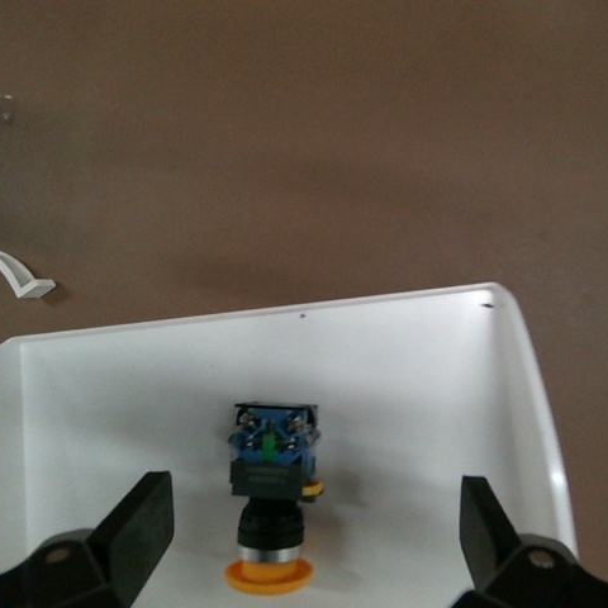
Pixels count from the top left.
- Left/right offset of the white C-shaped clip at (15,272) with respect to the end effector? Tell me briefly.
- About 308 millimetres to the left, I think.
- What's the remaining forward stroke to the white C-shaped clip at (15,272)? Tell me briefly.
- 312 millimetres in the pointing direction.
